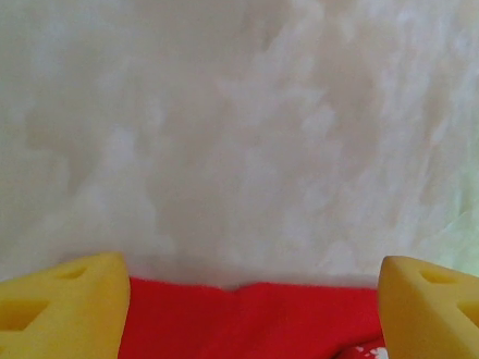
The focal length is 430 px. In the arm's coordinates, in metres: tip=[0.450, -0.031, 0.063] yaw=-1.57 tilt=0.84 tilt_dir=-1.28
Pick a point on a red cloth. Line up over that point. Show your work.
Red cloth: at (262, 329)
Where the gripper would land: (138, 211)
Error right in the image ≈ 0.048 m
Error up in the image ≈ -0.065 m
Image right, in the arm's axes = (cos(yaw), sin(yaw)) = (cos(-1.57), sin(-1.57)) = (0.001, -1.000)
Image up, in the arm's axes = (-sin(yaw), cos(yaw)) = (1.000, 0.001)
Move = error right * image right + error up * image up = 0.048 * (0.001, -1.000) + (-0.065) * (1.000, 0.001) = (-0.065, -0.048) m
New position = tip + move = (0.450, -0.031) + (-0.065, -0.048) = (0.385, -0.079) m
Distance to move = sqrt((-0.065)^2 + (-0.048)^2) = 0.081 m
Lined up already (within 0.02 m)? 0.081 >= 0.02, so no
